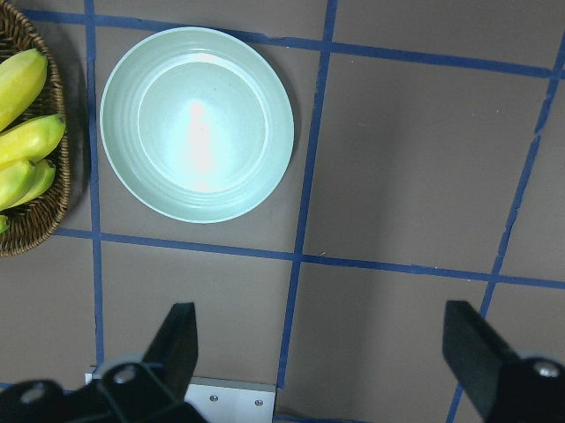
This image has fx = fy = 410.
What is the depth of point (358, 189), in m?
0.462
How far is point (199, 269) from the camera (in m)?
0.496
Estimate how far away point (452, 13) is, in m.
0.405
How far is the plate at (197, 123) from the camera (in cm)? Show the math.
Physical span ≈ 19.6 cm
Edges: (196, 27), (196, 222)
Apparent span = 222 - 27 = 195 px
Distance = focal length × physical span / apparent span = 410 × 19.6 / 195 = 41.2 cm
